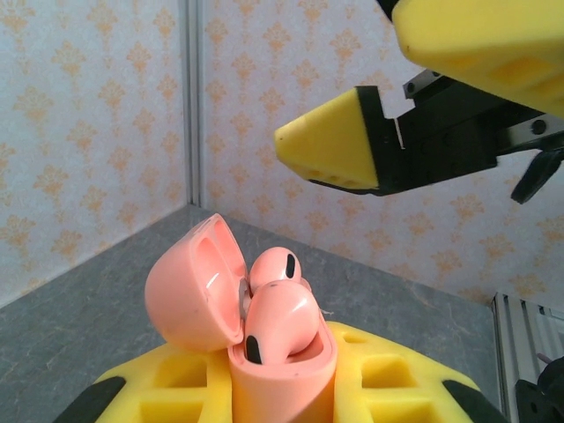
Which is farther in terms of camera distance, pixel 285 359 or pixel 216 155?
pixel 216 155

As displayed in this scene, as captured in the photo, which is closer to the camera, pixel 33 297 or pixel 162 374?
pixel 162 374

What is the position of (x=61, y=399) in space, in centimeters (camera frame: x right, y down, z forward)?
(-26.1, 22.6, 41.4)

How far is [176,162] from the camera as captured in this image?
0.841m

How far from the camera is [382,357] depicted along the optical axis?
0.222ft

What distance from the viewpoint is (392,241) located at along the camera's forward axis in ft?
2.392

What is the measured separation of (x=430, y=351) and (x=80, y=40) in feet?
2.424

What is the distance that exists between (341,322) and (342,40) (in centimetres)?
49.4

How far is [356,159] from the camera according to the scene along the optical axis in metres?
0.186

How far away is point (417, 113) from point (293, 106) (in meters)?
0.555

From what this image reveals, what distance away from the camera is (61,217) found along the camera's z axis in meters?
0.612

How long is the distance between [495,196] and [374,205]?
216 millimetres

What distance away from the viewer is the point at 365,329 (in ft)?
1.836

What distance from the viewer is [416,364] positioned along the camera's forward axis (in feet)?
0.212

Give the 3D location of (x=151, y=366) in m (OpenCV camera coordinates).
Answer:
(-0.024, 0.029, 0.065)

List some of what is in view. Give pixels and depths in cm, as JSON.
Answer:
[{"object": "pink case", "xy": [282, 383], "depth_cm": 5.7}]

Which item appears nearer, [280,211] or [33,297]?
[33,297]

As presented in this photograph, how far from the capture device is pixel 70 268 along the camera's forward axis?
653mm
